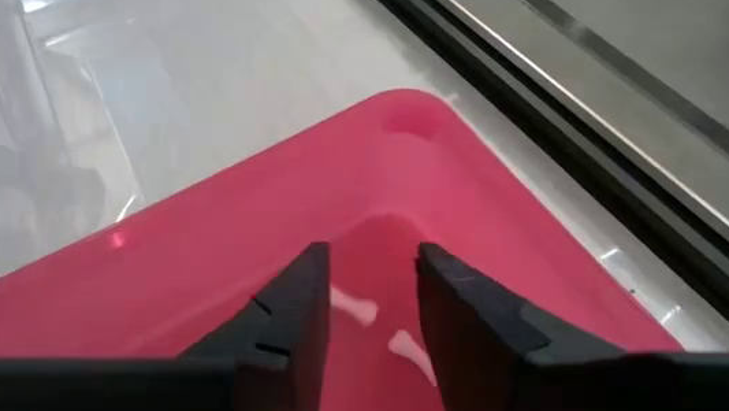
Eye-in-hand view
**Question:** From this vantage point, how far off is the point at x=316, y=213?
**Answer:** I'd estimate 179 mm.

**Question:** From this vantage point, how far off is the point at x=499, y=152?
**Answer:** I'd estimate 226 mm.

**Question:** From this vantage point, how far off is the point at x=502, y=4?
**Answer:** I'd estimate 1483 mm.

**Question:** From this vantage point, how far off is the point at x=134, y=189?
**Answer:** I'd estimate 216 mm.

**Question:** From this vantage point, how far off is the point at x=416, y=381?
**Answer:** I'd estimate 169 mm.

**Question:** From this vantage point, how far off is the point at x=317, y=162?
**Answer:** I'd estimate 160 mm.

